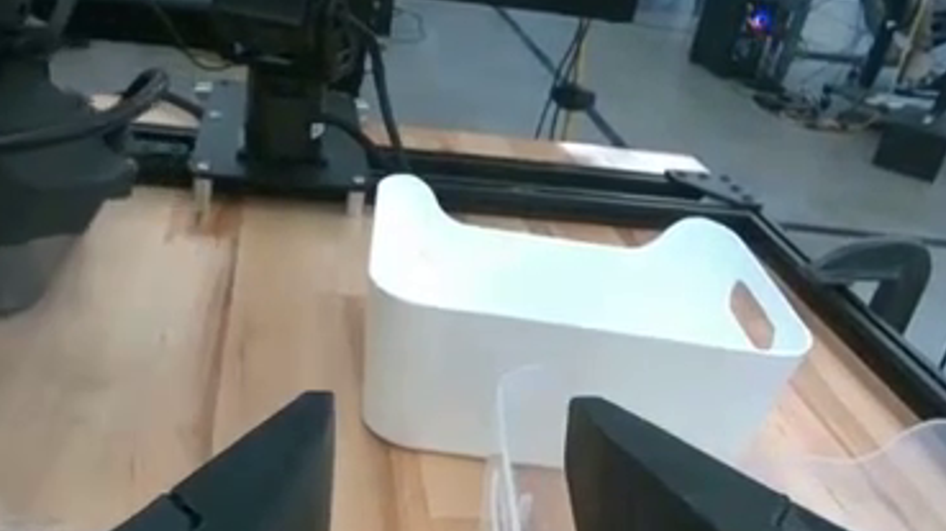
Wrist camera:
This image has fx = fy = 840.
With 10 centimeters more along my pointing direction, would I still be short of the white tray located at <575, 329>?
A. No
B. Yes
B
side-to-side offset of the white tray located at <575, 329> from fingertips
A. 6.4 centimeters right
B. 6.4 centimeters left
A
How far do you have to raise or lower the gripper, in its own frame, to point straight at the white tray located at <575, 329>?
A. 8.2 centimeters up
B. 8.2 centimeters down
B
